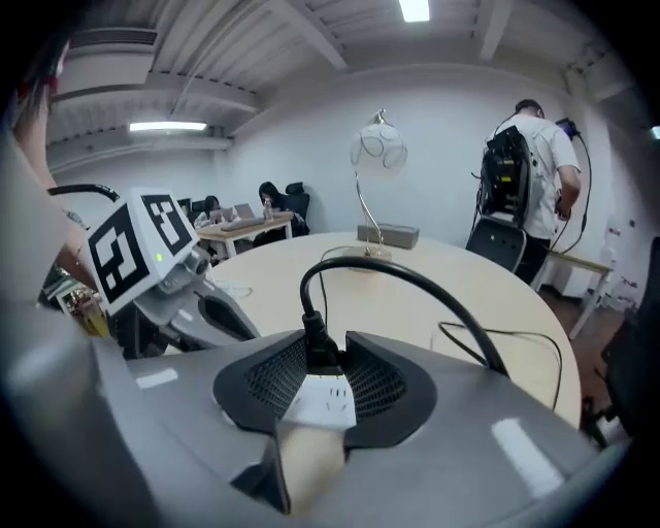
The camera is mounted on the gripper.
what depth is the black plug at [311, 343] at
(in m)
0.10

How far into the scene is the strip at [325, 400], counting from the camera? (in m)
0.11

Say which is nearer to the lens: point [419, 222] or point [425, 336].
point [425, 336]

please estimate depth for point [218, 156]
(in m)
2.66

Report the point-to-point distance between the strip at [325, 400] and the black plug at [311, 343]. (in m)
0.07

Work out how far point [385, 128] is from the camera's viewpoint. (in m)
0.25

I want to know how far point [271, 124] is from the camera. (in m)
1.86

